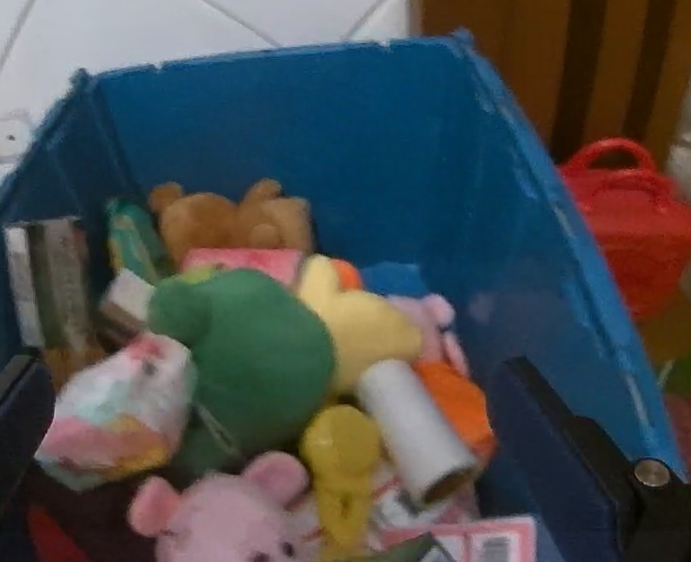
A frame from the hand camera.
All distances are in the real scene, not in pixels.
Q1. Now find how far the spot at (100, 61) is from the spot at (517, 420).
A1. 76.3 cm

Q2. Which of the spot at (100, 61) and the spot at (497, 548) is the camera farther from?
A2. The spot at (100, 61)

Q3. Find the depth of the spot at (380, 303).
A3. 38.1 cm

Q4. quick check: the spot at (517, 420) or the spot at (572, 264) closer to cam?
A4. The spot at (517, 420)

Q5. Which is nearer to us in this shot, the spot at (359, 107) or the spot at (116, 399)?
A5. The spot at (116, 399)

Q6. I want to know how far the spot at (359, 107) is from the spot at (380, 303).
A6. 24.0 cm

